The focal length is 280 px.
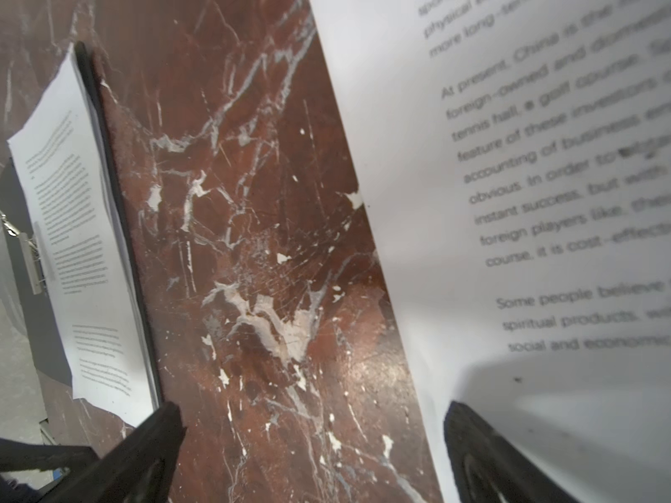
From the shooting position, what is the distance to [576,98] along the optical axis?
0.08 metres

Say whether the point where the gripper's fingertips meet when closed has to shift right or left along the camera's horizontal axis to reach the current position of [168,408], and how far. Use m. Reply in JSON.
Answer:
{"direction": "left", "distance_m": 0.043}

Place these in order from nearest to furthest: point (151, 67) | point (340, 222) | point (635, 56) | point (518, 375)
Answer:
point (635, 56), point (518, 375), point (340, 222), point (151, 67)

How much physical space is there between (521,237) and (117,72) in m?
0.26

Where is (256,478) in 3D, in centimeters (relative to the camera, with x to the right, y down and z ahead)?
(-5.0, 13.4, 17.4)

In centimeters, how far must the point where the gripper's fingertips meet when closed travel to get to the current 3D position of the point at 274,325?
5.9

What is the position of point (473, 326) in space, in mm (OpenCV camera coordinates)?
(45, 24, 99)

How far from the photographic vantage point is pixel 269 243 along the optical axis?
0.14 metres

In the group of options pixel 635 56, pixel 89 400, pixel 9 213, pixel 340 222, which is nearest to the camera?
pixel 635 56

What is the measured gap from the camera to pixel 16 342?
0.52 m

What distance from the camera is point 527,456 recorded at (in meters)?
0.10

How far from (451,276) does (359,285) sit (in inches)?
1.37

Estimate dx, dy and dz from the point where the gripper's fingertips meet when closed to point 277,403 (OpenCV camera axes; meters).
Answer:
(-0.023, 0.028, 0.061)

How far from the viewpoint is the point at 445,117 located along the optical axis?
9.4 cm

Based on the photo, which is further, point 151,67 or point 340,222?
point 151,67

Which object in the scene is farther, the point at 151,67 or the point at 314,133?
the point at 151,67

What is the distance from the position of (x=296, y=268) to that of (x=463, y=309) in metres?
0.07

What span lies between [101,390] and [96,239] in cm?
17.0

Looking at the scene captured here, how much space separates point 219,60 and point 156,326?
0.19 metres

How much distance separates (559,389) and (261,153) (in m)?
0.14

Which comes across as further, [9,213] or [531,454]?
[9,213]

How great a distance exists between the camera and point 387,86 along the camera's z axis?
101 mm

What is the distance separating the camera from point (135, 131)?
188mm

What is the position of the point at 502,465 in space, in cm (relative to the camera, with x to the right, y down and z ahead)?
(3.9, 4.7, 7.0)

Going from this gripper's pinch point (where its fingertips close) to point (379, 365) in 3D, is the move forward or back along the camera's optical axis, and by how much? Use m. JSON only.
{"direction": "forward", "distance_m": 0.025}

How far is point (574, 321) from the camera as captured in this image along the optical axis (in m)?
0.09

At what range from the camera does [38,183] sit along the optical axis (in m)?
0.29
